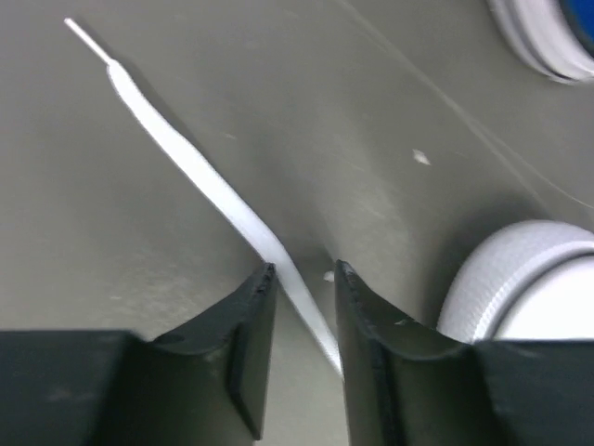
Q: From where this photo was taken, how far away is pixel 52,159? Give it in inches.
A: 5.3
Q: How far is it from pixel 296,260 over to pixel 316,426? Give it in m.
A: 0.082
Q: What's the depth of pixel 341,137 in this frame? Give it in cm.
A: 14.6
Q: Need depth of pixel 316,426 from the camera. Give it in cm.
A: 16.8
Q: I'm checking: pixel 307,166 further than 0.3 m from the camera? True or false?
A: False.
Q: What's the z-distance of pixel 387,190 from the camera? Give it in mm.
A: 152
